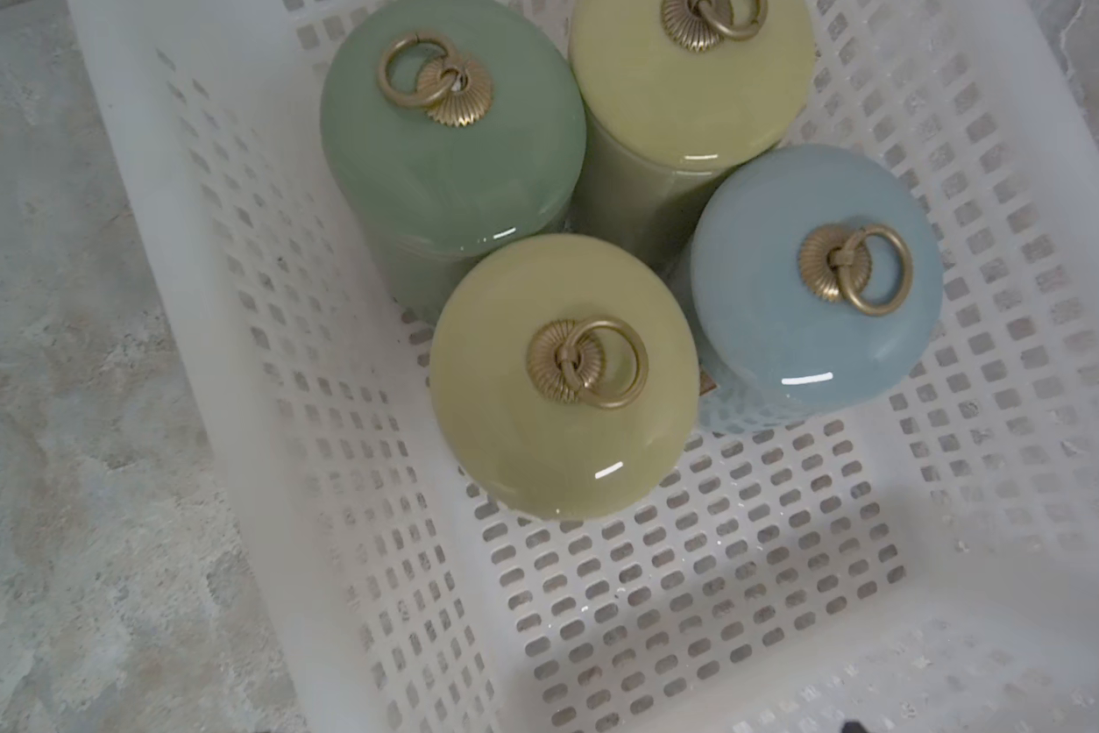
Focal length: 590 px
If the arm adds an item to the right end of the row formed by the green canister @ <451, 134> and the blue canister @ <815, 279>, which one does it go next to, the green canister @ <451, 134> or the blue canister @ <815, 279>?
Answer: the blue canister
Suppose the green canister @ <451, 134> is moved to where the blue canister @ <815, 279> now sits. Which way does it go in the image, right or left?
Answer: right
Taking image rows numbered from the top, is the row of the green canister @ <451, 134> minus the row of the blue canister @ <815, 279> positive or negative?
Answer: negative
